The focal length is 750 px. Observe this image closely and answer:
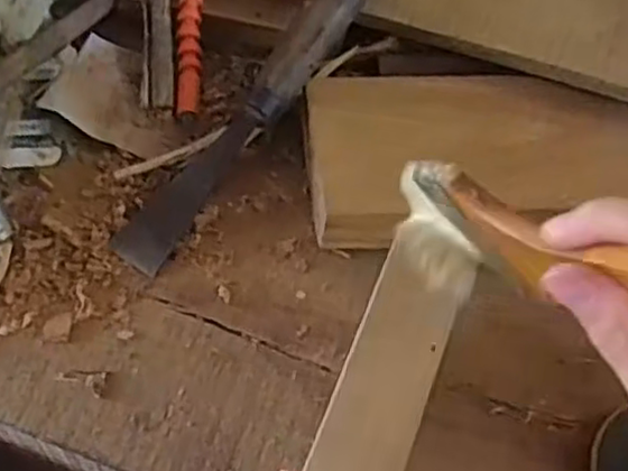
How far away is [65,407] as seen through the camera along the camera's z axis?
0.38 metres

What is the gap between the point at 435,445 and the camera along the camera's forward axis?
0.39 metres

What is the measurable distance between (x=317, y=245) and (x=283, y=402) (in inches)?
4.13

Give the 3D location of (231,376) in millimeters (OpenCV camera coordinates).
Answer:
(-45, 76, 400)

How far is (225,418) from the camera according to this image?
38.6cm

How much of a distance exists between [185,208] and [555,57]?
262mm

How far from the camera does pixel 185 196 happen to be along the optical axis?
0.46 m

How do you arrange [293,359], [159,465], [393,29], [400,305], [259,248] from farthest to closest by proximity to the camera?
[393,29], [259,248], [293,359], [159,465], [400,305]

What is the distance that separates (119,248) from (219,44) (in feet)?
0.60

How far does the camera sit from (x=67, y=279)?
42.1 cm

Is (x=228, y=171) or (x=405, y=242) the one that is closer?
(x=405, y=242)

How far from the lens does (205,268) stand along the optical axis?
43.8 centimetres

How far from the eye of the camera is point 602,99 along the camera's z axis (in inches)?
19.51

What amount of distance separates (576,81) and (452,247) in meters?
0.22

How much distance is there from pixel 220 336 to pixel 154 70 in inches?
8.02

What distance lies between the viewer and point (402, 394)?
30.4 cm

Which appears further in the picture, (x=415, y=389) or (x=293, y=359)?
(x=293, y=359)

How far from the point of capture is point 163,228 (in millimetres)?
447

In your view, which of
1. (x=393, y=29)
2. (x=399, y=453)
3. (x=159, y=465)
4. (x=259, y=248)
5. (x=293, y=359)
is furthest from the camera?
(x=393, y=29)

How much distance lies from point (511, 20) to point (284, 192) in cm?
20.1

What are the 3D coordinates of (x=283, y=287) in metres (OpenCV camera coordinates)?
(-0.018, 0.031, 0.436)

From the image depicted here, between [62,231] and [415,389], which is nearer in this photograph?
[415,389]

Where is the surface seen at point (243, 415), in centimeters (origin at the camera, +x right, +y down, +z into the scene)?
(-3.7, 9.5, 38.8)
